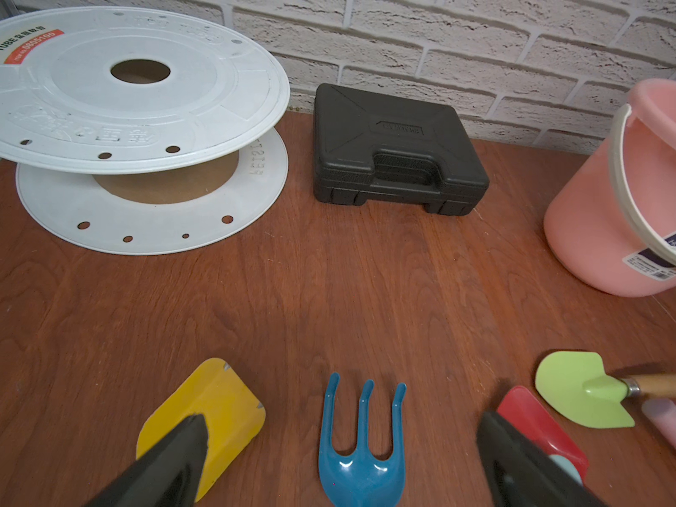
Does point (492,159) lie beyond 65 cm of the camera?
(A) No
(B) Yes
A
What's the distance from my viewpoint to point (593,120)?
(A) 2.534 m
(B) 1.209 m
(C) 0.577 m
C
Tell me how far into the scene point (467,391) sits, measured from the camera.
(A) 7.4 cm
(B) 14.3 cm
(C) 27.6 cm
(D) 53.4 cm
C
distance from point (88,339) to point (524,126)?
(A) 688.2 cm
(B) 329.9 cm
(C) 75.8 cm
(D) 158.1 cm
C
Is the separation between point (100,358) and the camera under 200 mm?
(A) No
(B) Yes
A
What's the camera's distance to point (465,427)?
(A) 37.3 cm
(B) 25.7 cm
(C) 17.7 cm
B
